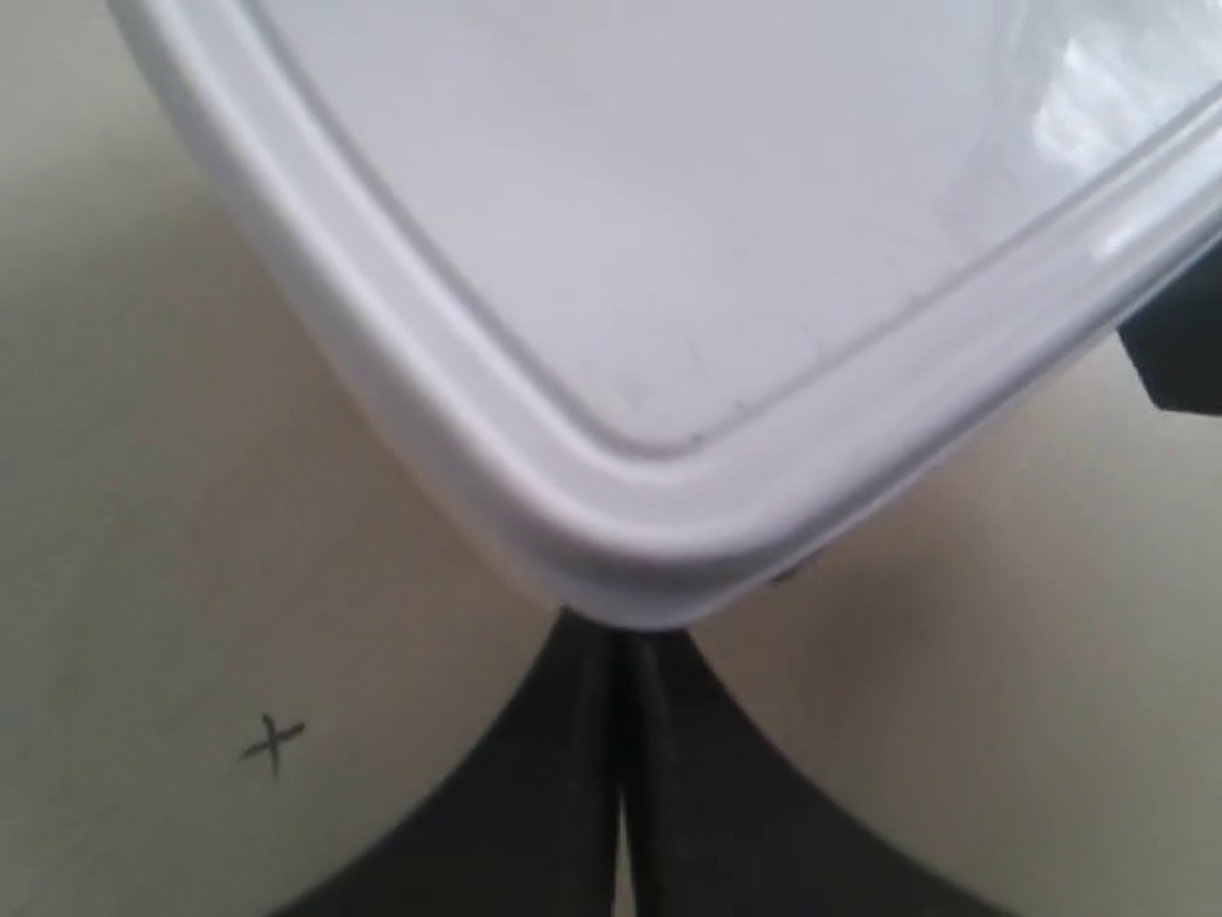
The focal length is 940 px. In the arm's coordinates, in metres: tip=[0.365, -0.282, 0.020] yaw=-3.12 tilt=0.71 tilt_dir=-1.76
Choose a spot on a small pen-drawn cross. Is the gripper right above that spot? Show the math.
Small pen-drawn cross: pixel (273, 742)
Going straight down, the gripper lands at: (575, 685)
Error right in the image ≈ -0.047 m
Error up in the image ≈ -0.009 m
Image right, in the arm's axes = (cos(yaw), sin(yaw)) = (cos(-3.12), sin(-3.12)) = (-1.000, -0.022)
Image up, in the arm's axes = (-sin(yaw), cos(yaw)) = (0.022, -1.000)
Move = error right × image right + error up × image up = -0.047 × (-1.000, -0.022) + (-0.009) × (0.022, -1.000) = (0.047, 0.010) m
Goal = tip + move = (0.365, -0.282) + (0.047, 0.010) = (0.412, -0.272) m
Length of the move = √(0.047² + 0.010²) = 0.048 m
Lined up (within 0.02 m)? 0.048 ≥ 0.02, so no
